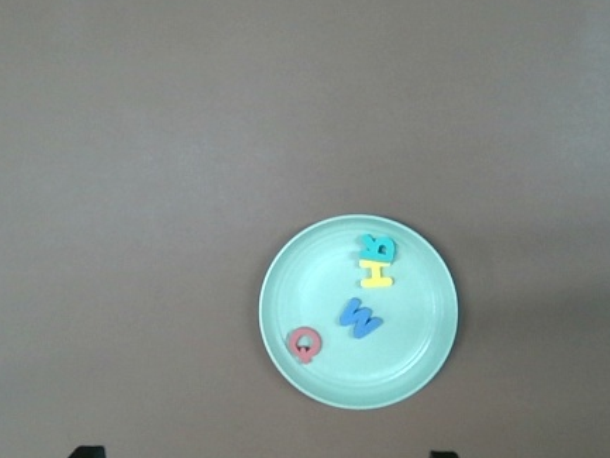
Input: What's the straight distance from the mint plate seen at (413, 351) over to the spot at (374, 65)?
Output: 291 millimeters
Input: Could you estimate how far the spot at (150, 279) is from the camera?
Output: 590 millimeters
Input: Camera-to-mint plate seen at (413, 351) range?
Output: 556 millimeters
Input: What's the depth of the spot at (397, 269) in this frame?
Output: 557 millimeters
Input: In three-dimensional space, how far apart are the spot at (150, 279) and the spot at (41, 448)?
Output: 245 millimeters
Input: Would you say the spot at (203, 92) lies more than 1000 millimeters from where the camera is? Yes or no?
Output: no
